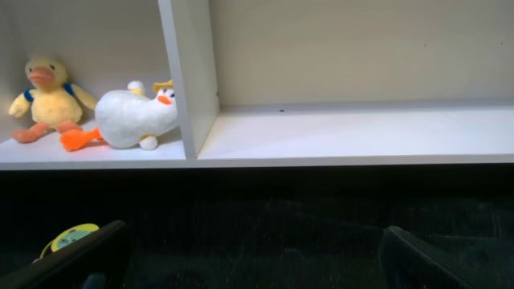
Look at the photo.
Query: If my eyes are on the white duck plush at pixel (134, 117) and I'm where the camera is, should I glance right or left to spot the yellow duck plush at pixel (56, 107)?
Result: left
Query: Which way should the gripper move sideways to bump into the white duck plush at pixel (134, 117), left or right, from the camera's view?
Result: left
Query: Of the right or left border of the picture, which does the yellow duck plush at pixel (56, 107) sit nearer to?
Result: left
